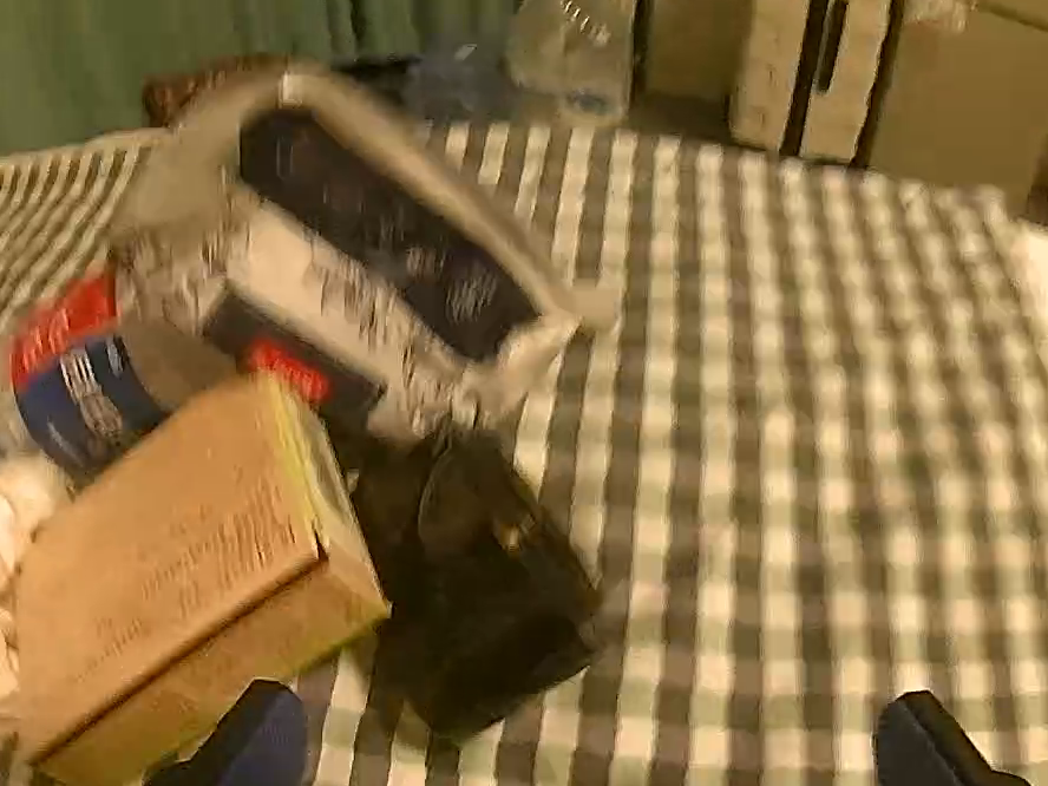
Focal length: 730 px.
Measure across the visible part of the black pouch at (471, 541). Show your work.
True size: about 6.8 cm
Opposite edges: (455, 431), (499, 719)
Size in pixels = sqrt((499 - 455)^2 + (719 - 431)^2) = 291 px
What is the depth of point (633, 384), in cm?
23.3
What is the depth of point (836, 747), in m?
0.169
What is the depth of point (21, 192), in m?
0.310
